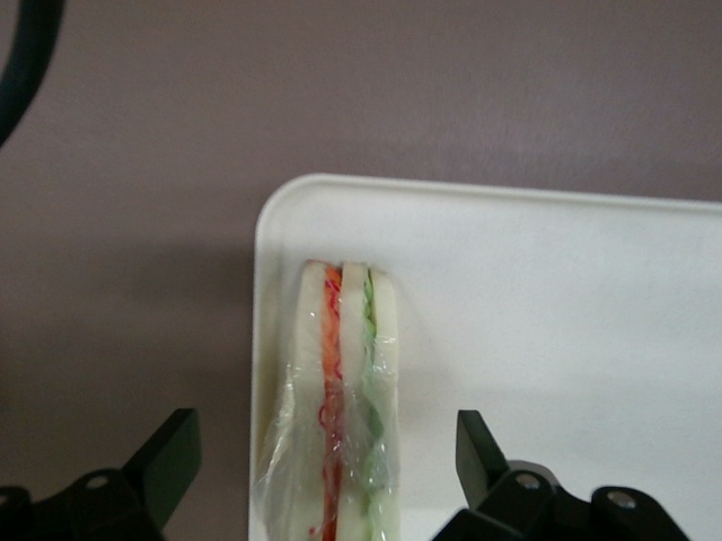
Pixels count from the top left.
Input: How far away from the viewer does pixel column 311, row 334 sit, in metres? Tell me briefly.
Output: Somewhere near 0.208 m.
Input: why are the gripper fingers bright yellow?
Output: they're not, they're black
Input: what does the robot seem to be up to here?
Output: probably picking up or placing a wrapped sandwich
Input: How far away does pixel column 410, row 322 sit from the point where this was shot, in metres? Tell me briefly.
Output: Around 0.242 m.
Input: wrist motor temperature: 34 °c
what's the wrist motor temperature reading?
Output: 34 °c
Input: Please verify whether the lens is less than 0.39 m from the cream tray at column 542, row 327. Reply YES or NO.
Output: YES
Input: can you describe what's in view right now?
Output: a wrapped sandwich with red and green fillings sits near the left edge of a pale, round-cornered tray. the tray is on a plain brownish-grey surface. two black gripper fingers show at the bottom, and part of a dark curved thing pokes in at the top left.
Input: Depth reading at the sandwich at column 344, row 396, in metres? Tell me briefly.
Output: It's roughly 0.195 m from the lens.
